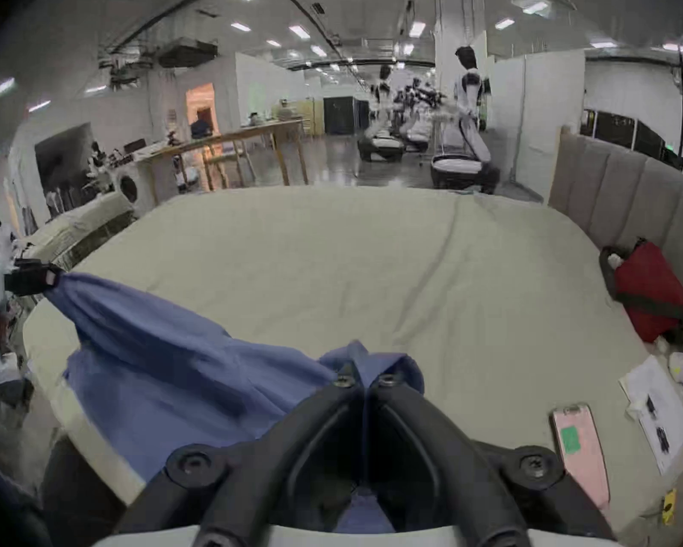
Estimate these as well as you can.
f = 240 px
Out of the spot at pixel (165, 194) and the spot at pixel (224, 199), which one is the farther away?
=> spot at pixel (165, 194)
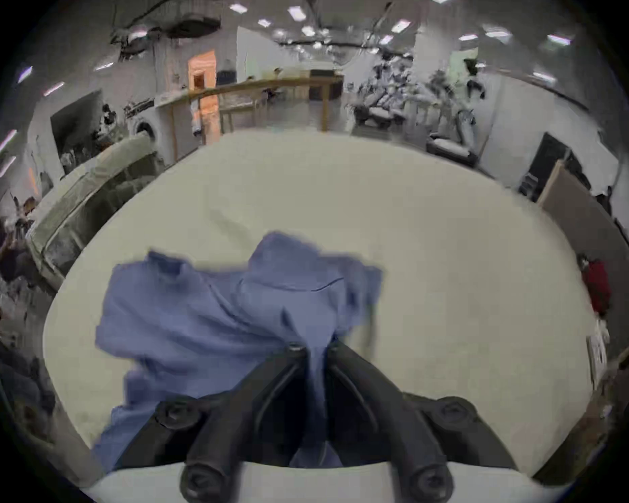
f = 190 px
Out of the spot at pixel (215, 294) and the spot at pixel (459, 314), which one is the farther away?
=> spot at pixel (459, 314)
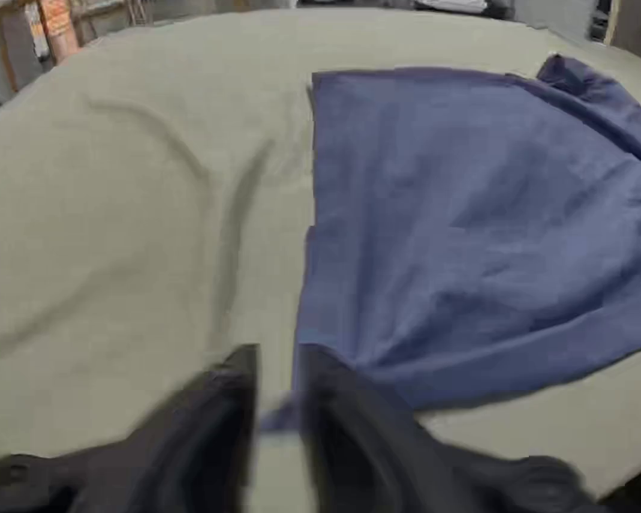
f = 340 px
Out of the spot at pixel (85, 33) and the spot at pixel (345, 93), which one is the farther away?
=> spot at pixel (85, 33)
